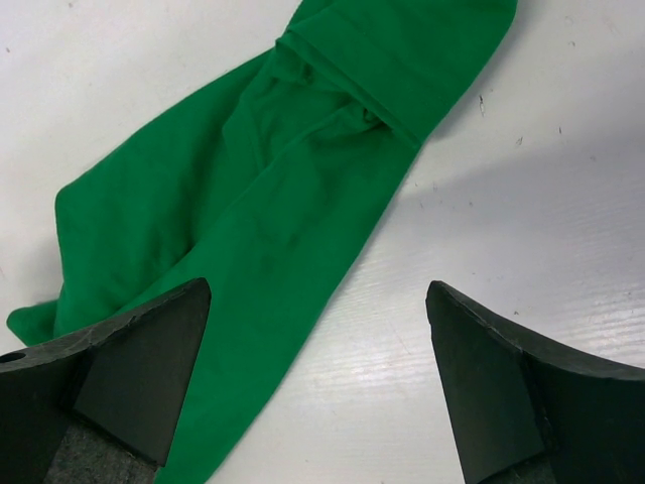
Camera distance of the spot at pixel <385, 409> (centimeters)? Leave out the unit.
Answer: 27.4
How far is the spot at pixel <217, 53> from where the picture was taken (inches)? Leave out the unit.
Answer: 10.4
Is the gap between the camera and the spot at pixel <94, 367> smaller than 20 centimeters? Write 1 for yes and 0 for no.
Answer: 1
